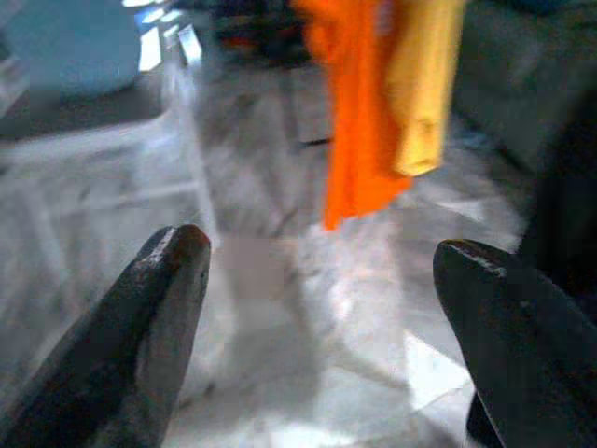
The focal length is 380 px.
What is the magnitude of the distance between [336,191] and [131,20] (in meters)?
0.579

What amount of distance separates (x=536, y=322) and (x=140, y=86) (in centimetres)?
94.3

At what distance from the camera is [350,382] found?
0.772 metres

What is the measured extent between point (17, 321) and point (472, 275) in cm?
105.7

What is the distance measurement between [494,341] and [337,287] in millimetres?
860

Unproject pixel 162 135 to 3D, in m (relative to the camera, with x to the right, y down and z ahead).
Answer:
(-0.292, -0.187, 0.796)

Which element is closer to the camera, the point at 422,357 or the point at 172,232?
the point at 172,232

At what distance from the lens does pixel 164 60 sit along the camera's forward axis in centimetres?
90.5

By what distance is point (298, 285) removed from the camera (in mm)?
928

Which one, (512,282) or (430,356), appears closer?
(512,282)

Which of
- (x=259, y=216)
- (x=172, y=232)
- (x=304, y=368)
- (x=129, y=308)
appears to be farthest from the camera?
(x=259, y=216)

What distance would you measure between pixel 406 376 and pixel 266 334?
311 mm

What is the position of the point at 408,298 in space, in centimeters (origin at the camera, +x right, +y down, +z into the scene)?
(25.6, 17.6, 89.5)

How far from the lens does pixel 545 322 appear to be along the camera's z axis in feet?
0.209

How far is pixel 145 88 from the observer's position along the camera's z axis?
84.3 cm

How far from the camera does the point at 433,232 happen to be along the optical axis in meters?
1.039

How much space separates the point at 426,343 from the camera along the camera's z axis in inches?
32.34

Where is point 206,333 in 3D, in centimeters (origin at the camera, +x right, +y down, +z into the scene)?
(-21.0, 24.5, 84.4)

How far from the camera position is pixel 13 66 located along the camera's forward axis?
79.5 centimetres

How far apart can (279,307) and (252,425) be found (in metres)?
0.256

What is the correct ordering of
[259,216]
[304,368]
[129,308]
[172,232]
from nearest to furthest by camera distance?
[129,308], [172,232], [304,368], [259,216]

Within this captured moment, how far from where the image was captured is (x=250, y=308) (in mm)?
886

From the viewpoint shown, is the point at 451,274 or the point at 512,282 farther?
the point at 451,274
